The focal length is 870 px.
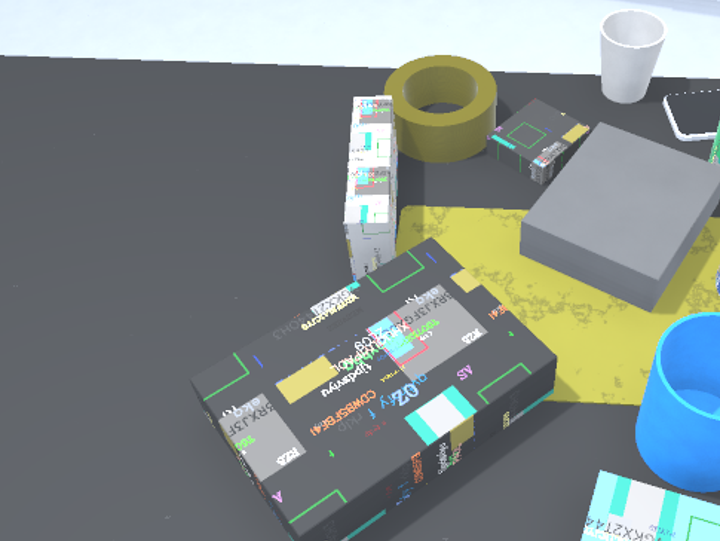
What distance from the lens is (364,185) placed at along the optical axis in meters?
0.751

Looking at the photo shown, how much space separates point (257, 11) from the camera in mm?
2350

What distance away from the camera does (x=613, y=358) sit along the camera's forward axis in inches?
27.48

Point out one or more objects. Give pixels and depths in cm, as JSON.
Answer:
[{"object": "box", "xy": [622, 214], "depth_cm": 73.9}]

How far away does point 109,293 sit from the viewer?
806 millimetres

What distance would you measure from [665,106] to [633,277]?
10.59 inches

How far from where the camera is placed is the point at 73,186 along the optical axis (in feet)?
2.964

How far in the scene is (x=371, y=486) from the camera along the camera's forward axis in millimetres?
594

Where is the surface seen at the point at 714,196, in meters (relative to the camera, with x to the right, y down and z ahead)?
(0.321, -0.067, 0.760)

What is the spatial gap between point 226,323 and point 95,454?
150mm

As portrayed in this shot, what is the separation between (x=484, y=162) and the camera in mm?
866

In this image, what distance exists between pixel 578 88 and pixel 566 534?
0.509m

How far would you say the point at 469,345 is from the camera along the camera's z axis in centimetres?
65.9

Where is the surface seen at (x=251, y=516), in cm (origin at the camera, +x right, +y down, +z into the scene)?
(-7.9, 18.1, 64.8)
